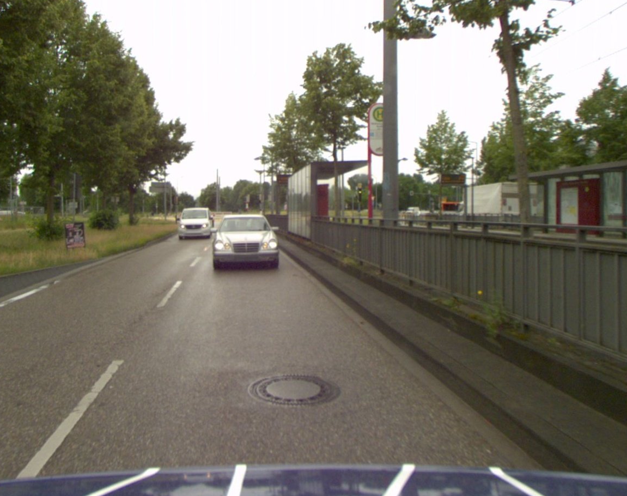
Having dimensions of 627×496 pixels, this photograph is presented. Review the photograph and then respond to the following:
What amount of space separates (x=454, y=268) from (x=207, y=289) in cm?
598

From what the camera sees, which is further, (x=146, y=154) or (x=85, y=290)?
(x=146, y=154)

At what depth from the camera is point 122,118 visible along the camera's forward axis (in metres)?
23.1

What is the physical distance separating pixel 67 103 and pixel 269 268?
497 inches

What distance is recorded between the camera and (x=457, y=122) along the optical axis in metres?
35.7

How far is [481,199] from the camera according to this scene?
134 ft

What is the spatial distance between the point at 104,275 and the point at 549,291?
1130 centimetres

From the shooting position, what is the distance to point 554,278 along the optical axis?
4129 millimetres

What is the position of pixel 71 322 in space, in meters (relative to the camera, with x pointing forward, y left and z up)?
(7.36, 3.83, -1.17)

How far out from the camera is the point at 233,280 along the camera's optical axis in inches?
459

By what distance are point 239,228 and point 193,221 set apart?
44.6ft

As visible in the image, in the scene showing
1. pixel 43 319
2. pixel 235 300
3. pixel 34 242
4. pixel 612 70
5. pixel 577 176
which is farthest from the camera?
pixel 612 70

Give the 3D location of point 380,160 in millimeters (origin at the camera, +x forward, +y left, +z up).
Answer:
(11242, -1387, 1955)

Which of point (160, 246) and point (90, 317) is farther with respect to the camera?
point (160, 246)

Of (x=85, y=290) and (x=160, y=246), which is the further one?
(x=160, y=246)

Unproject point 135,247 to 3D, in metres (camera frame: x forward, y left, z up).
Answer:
(20.64, 7.85, 0.03)

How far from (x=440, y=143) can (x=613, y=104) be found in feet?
39.1

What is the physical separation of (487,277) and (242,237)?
9.58 m

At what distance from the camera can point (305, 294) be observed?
961 centimetres

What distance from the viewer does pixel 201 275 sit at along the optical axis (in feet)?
40.9

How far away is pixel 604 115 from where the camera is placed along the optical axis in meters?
36.1

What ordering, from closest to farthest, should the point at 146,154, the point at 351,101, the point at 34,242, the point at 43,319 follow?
the point at 43,319
the point at 351,101
the point at 34,242
the point at 146,154

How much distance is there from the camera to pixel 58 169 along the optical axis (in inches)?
910
